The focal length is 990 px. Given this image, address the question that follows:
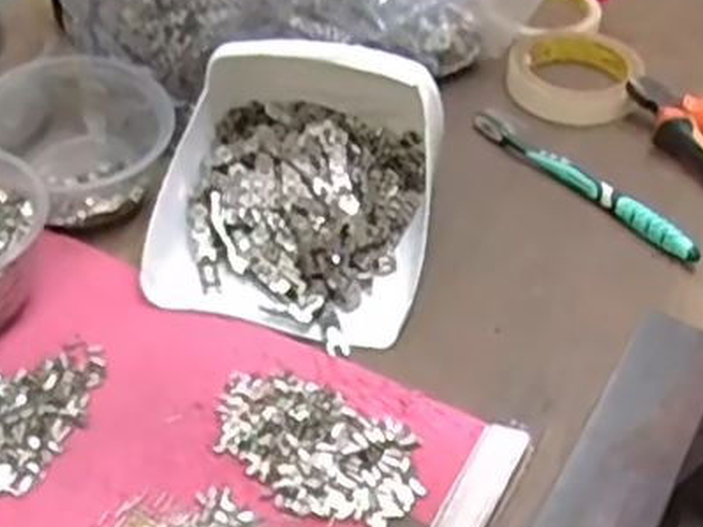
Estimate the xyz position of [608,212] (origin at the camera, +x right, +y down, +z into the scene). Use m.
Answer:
(0.162, -0.032, 0.615)

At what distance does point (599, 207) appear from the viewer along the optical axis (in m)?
0.618

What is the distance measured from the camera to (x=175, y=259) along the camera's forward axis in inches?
21.97

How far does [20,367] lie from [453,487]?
0.225 meters

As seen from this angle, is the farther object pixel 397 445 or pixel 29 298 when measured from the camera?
pixel 29 298

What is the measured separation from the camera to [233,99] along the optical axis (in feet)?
2.109

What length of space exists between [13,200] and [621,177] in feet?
1.257

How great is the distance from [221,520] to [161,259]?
0.167 metres

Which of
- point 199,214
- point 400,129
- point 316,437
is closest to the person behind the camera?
point 316,437

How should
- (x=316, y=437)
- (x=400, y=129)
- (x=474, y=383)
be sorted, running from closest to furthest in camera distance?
(x=316, y=437), (x=474, y=383), (x=400, y=129)

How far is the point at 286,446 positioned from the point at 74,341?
0.131 meters

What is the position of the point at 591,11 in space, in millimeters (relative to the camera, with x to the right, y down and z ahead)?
(201, -212, 816)

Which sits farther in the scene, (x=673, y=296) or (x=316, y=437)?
(x=673, y=296)

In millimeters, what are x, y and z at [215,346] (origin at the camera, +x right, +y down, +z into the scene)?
(-71, 43, 522)

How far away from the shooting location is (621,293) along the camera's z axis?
56.1 cm

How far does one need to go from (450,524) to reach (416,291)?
0.155 metres

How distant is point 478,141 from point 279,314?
0.699 ft

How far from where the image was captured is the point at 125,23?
59.9 centimetres

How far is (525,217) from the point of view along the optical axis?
0.623 metres

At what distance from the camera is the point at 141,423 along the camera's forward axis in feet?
1.591

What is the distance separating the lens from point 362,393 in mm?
494

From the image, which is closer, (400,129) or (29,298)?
(29,298)

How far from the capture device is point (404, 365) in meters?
0.519
